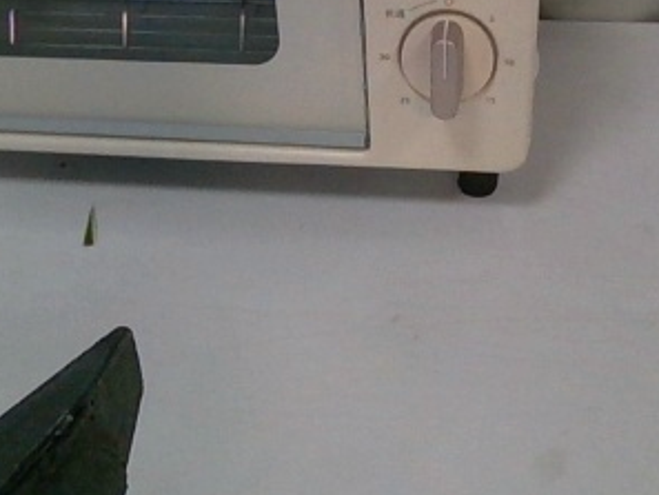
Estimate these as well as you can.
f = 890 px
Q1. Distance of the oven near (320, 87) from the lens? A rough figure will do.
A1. around 343 mm

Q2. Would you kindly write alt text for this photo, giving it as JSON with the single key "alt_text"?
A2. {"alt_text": "A cream-coloured toaster oven on a white surface, with a small green scrap in front of it and a dark gripper finger at the lower left."}

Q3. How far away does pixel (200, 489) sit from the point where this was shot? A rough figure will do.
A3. around 279 mm

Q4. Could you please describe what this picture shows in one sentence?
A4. The picture shows the lower part of a cream-coloured toaster oven standing on a white surface, with a small pointed green piece in front of it and a dark gripper finger reaching in from the lower left.

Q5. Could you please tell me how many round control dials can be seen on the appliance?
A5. There is one round control dial on the appliance.

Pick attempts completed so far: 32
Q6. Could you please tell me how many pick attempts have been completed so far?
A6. 32 pick attempts.

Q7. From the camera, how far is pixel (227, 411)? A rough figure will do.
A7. around 303 mm

